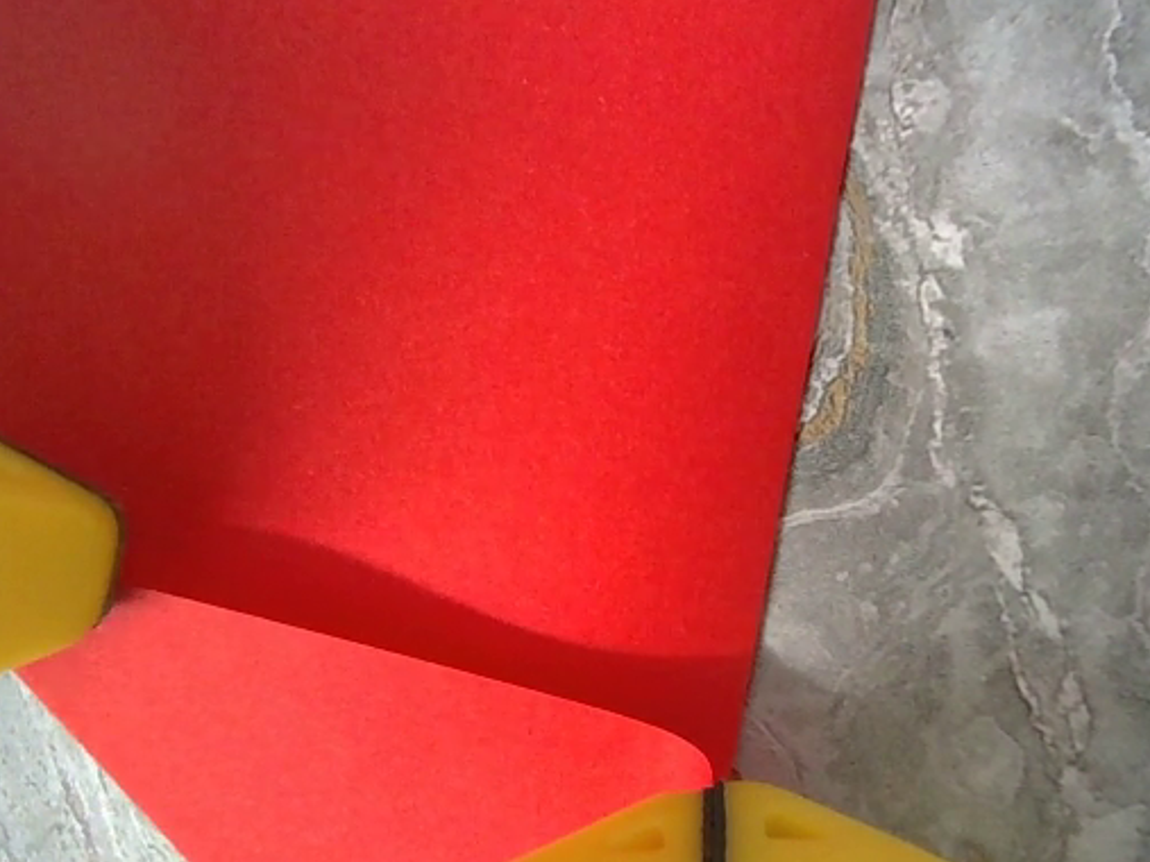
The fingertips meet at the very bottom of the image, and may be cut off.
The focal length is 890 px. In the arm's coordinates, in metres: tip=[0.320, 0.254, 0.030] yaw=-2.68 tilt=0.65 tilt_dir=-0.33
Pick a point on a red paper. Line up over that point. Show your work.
Red paper: pixel (429, 296)
Where the gripper would land: (778, 789)
Gap right in the image: about -0.039 m
Gap up in the image: about 0.062 m
Image right, in the arm's axes = (cos(yaw), sin(yaw)) = (cos(-2.68), sin(-2.68)) = (-0.895, -0.445)
Image up, in the arm's axes = (-sin(yaw), cos(yaw)) = (0.445, -0.895)
Move = gap right * image right + gap up * image up = -0.039 * (-0.895, -0.445) + 0.062 * (0.445, -0.895) = (0.062, -0.038) m
New position = tip + move = (0.320, 0.254) + (0.062, -0.038) = (0.382, 0.216) m
Distance to move = sqrt(0.062^2 + (-0.038)^2) = 0.073 m
Lined up to begin with (within 0.02 m)? 0.073 >= 0.02, so no
